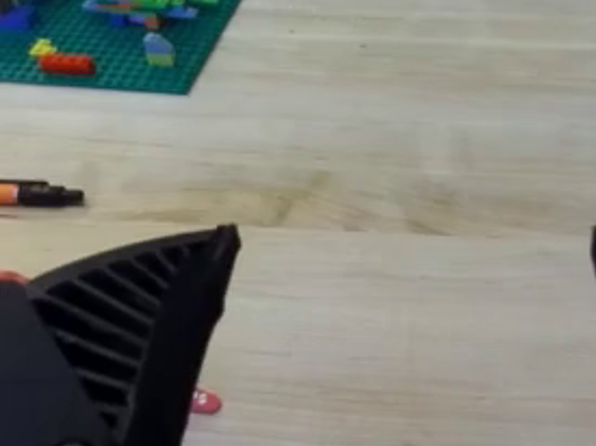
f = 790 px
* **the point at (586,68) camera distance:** 49 cm
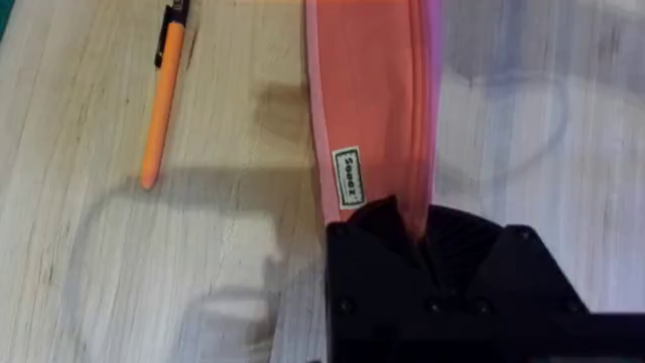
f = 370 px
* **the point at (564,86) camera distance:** 30 cm
